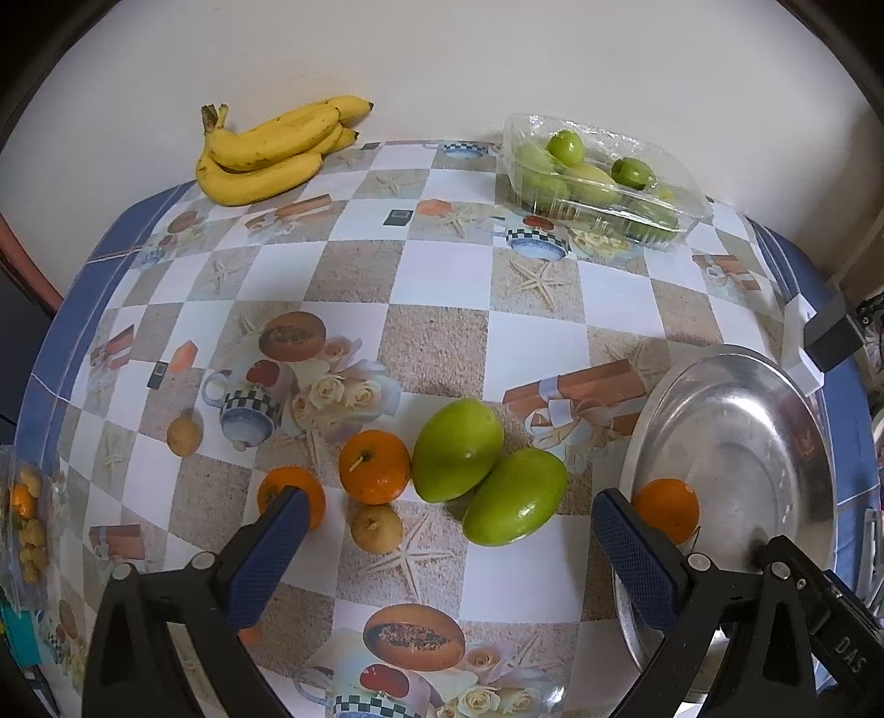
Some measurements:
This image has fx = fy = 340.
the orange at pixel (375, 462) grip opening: 3 cm.
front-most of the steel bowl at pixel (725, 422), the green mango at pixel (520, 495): The green mango.
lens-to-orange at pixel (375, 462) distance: 15 cm.
